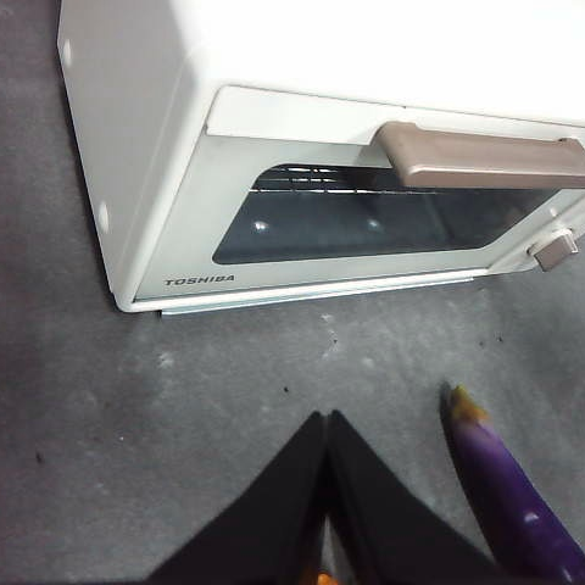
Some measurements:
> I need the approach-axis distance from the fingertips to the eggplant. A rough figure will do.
approximately 192 mm
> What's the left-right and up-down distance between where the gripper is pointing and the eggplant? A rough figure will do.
right: 121 mm, down: 176 mm
